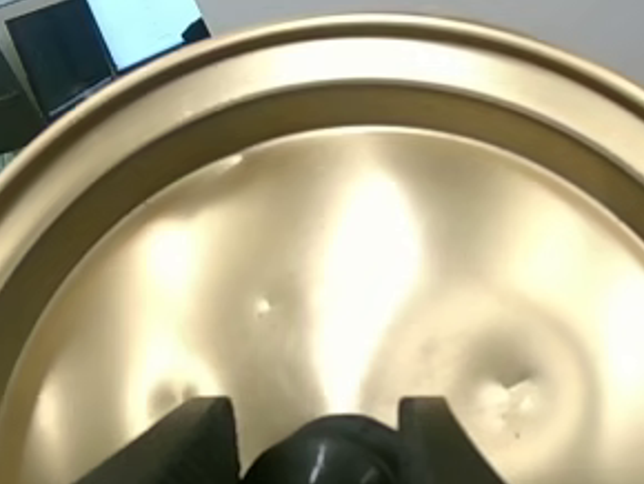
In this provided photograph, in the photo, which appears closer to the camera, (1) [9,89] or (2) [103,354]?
(2) [103,354]

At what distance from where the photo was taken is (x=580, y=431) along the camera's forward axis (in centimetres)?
13.6

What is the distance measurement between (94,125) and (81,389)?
1.85 inches

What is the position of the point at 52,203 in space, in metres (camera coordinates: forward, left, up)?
(0.155, 0.046, 0.007)

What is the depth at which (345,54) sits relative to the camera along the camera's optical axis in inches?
5.90

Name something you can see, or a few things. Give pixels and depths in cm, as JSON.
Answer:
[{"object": "gold lid", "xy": [618, 287], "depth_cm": 13.9}]

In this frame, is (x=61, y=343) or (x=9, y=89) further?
(x=9, y=89)

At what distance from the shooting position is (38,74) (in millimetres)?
3354

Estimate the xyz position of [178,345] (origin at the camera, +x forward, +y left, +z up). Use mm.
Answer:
(156, 25, -18)

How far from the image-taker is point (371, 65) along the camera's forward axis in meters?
0.148

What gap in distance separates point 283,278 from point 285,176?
1.8 cm

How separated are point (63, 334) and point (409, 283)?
63 mm

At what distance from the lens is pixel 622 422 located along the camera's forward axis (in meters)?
0.134

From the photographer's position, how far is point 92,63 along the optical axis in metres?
3.593

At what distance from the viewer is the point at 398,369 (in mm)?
145

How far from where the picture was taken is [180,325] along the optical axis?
156 mm

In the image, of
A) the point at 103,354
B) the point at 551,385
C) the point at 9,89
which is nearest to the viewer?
the point at 551,385

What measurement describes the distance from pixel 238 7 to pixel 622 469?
0.606 m
